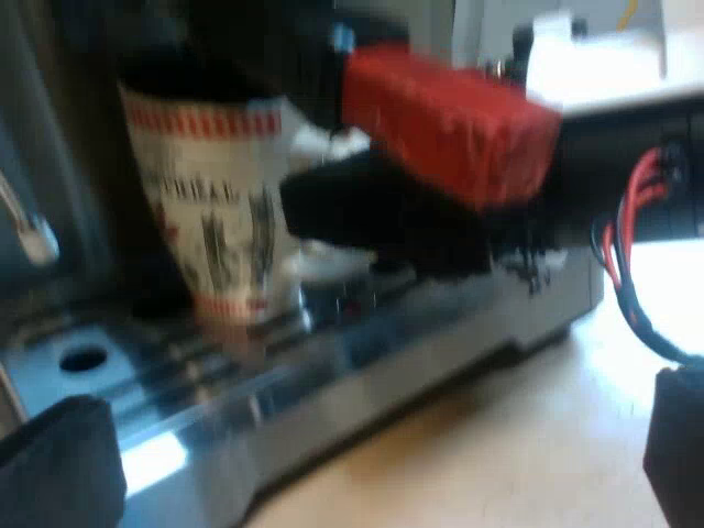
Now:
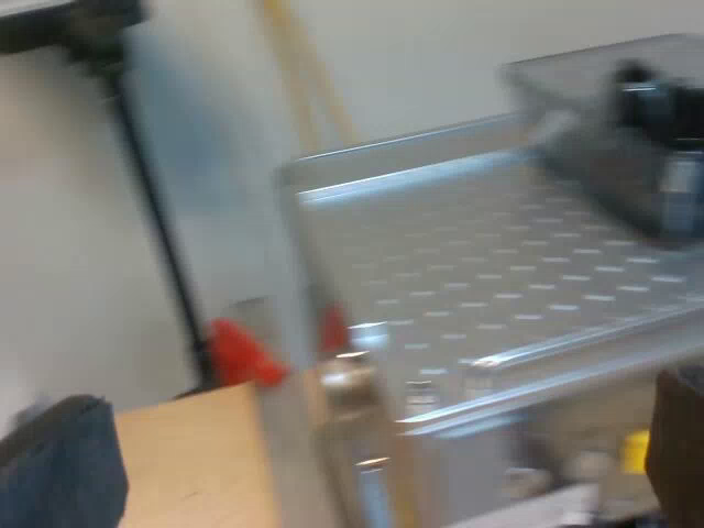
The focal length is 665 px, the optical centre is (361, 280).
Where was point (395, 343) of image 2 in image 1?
out of view
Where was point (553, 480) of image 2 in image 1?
out of view
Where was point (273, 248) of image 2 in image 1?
out of view
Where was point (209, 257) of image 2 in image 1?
out of view
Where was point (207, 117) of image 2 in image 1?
out of view
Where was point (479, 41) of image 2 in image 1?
out of view
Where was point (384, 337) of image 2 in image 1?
out of view
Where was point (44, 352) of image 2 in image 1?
out of view
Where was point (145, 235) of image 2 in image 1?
out of view
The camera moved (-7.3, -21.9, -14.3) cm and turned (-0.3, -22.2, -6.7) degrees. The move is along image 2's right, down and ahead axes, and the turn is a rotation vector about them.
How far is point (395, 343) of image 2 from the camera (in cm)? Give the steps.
Same point in image 1: out of view, so can't triangulate
Depth by eye ≈ 28.9 cm
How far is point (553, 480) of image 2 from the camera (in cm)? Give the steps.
Same point in image 1: out of view, so can't triangulate
Depth by eye ≈ 28.6 cm
